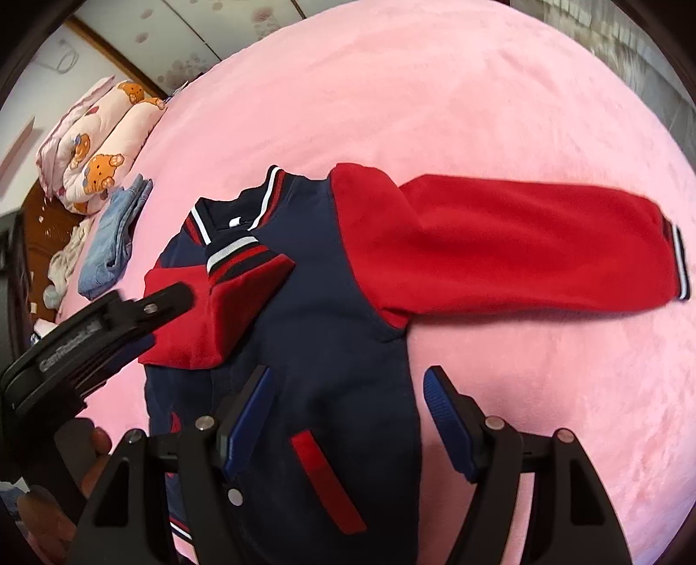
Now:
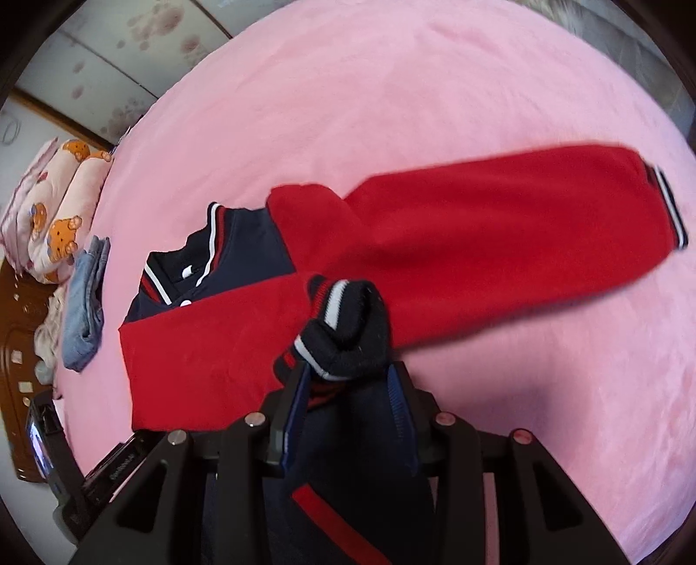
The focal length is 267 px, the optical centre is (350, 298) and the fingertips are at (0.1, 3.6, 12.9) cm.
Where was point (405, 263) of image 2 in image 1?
[441, 250]
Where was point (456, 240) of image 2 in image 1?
[487, 241]
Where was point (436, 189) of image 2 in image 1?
[478, 197]
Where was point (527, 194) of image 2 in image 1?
[552, 219]
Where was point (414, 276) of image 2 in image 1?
[446, 263]
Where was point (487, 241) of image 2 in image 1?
[511, 248]
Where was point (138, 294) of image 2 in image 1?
[180, 233]
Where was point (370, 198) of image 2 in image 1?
[422, 191]
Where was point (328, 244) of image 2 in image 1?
[378, 220]
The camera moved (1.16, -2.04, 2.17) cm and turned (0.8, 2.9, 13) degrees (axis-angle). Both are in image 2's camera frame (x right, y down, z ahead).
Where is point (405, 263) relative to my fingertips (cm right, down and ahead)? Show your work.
Same point in image 1: (441, 250)
Lens distortion: too large to triangulate
Depth ≈ 13.9 cm
Right of the camera = (x − centre x) × depth ÷ focal length = (405 − 350) × 13.9 ÷ 267 = 2.9 cm
Down from the camera = (y − centre y) × depth ÷ focal length = (263 − 298) × 13.9 ÷ 267 = -1.8 cm
Offset = (right, down, depth) − fingertips = (2.9, -1.8, 13.9) − (0.1, 3.6, 12.9) = (2.8, -5.4, 1.0) cm
Between the fingers? no
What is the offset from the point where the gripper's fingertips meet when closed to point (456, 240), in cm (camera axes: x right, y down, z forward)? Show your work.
Same point in image 1: (487, 241)
Lens distortion: too large to triangulate
Depth ≈ 12.9 cm
Right of the camera ≈ 5.6 cm
Down from the camera ≈ -3.1 cm
Offset = (right, down, depth) − fingertips = (5.6, -3.1, 12.9) − (0.1, 3.6, 12.9) = (5.5, -6.7, 0.0) cm
Between the fingers? no
